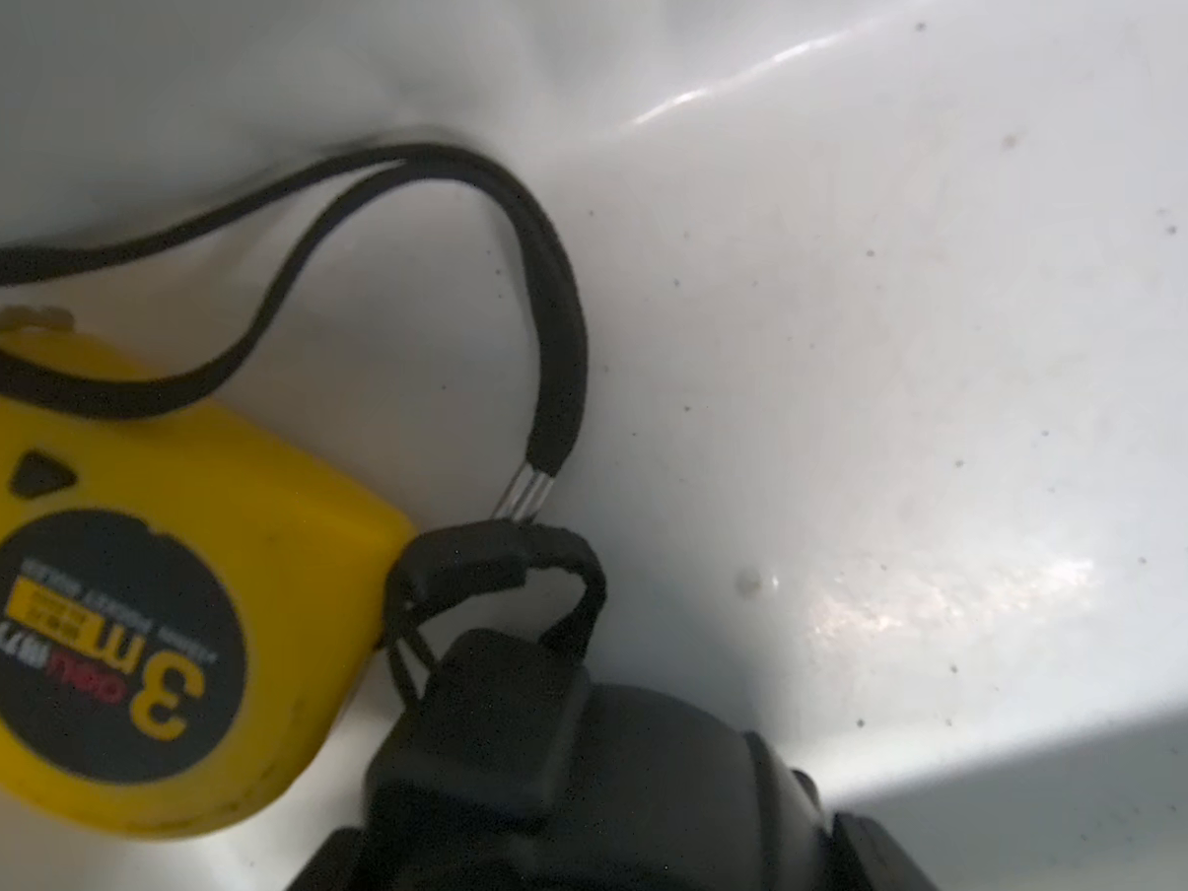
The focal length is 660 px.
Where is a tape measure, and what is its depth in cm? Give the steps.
Pixel: (156, 585)
Opposite edges: (177, 223), (312, 755)
Span in the image = √((312 − 177)² + (755 − 223)²) = 549 px
Physical span ≈ 6.9 cm
Distance from the camera = focal length × physical span ÷ span in the image = 660 × 6.9 ÷ 549 = 8.3 cm
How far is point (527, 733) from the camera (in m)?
0.08
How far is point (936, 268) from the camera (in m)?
0.09
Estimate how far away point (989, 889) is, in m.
0.11
